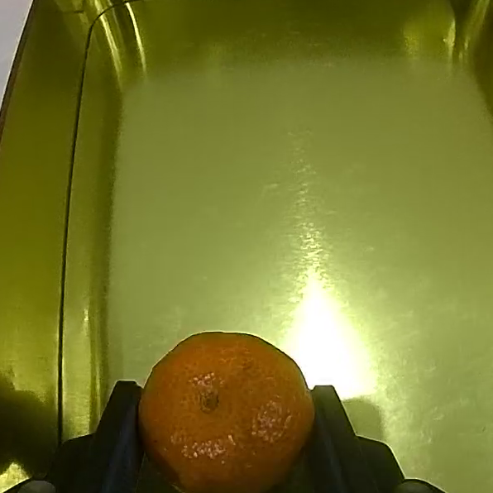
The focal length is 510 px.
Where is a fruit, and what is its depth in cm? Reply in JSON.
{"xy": [227, 404], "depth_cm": 9.7}
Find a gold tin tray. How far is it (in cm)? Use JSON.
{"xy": [360, 127], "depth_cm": 15.2}
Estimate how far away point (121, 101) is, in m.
0.164
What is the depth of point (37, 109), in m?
0.124
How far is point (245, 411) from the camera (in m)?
0.096
